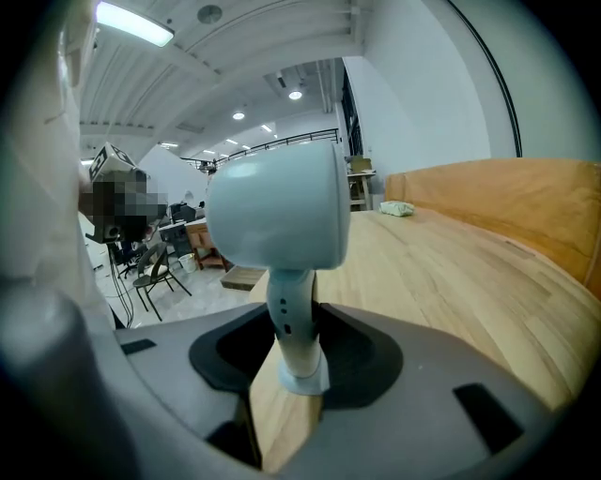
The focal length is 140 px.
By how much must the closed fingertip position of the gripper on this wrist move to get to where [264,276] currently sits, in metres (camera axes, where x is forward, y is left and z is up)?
(0.187, 0.067, -0.035)

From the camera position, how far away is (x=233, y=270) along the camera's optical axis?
5.704ft

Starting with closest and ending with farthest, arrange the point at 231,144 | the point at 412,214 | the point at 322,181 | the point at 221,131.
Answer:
the point at 322,181 < the point at 412,214 < the point at 221,131 < the point at 231,144

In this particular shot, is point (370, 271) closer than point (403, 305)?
No

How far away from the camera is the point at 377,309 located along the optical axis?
0.539 feet

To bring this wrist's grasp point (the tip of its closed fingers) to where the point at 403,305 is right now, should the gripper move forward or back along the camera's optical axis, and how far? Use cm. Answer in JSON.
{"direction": "forward", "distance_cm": 5.3}

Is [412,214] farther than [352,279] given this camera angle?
Yes

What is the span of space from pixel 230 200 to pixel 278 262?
0.037 m

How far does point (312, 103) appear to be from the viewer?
4358mm

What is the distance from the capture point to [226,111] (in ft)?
12.161

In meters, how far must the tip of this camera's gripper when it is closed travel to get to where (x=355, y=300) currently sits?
0.131

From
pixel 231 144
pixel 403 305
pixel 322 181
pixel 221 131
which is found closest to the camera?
pixel 322 181

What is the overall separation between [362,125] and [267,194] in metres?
2.975

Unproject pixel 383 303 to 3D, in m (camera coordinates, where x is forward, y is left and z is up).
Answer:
(0.173, -0.121, -0.097)

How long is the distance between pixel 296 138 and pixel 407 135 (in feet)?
17.990

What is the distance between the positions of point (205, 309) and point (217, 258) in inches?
37.92

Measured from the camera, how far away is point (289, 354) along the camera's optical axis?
0.087 meters

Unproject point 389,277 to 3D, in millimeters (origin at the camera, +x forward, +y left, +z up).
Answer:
(224, -163, -75)

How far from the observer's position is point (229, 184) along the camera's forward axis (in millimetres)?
60

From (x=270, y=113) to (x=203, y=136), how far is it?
113.99 inches

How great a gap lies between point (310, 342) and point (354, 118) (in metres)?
5.024

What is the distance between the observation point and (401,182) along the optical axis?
1030mm

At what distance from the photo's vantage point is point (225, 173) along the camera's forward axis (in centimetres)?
6.1

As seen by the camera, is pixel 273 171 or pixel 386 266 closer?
pixel 273 171

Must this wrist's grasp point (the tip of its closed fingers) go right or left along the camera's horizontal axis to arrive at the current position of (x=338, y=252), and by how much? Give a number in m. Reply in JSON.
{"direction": "right", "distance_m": 0.025}

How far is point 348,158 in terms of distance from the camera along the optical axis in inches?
67.46

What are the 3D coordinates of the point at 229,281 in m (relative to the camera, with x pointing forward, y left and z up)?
(1.484, 0.789, -0.532)
